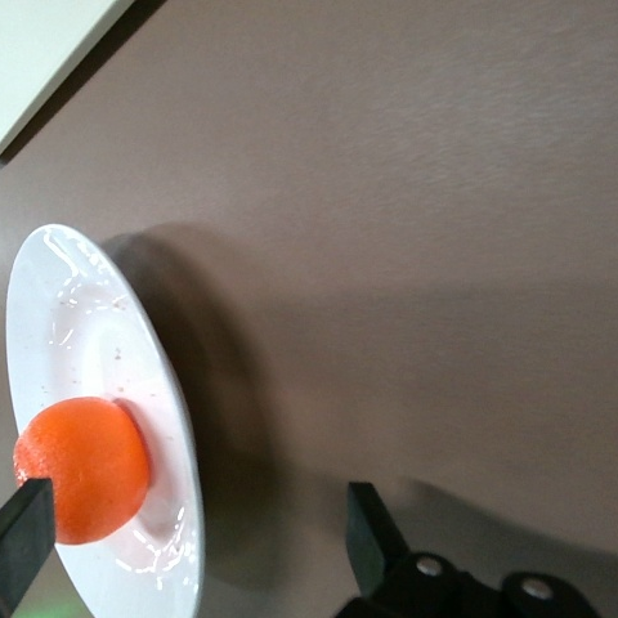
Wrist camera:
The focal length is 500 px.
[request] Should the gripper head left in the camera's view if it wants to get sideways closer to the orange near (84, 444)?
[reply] yes
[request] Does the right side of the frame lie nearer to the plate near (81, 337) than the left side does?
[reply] no
